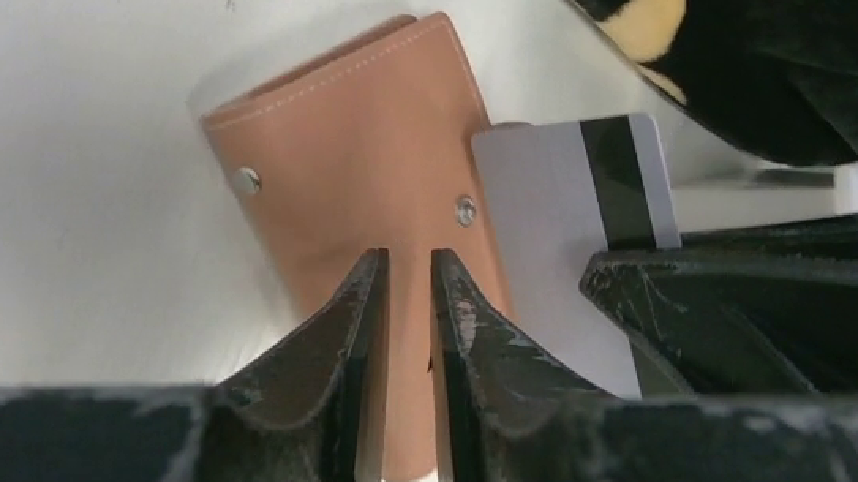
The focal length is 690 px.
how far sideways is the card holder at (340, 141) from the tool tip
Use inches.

0.6 to the left

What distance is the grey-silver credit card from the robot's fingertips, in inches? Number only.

1.8

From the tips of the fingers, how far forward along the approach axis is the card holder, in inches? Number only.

1.2

